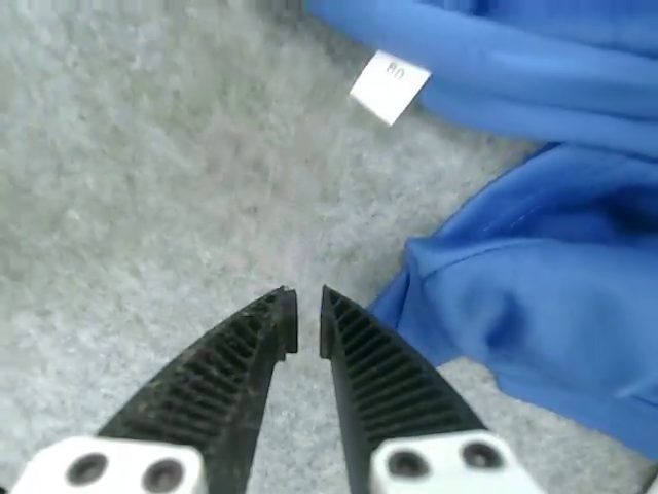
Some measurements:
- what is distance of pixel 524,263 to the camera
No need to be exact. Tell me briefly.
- 0.12 m.
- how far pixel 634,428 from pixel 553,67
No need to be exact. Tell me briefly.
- Around 0.13 m.
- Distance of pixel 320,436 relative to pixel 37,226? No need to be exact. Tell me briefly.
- Close to 0.12 m.
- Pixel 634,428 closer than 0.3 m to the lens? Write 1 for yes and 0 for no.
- 1
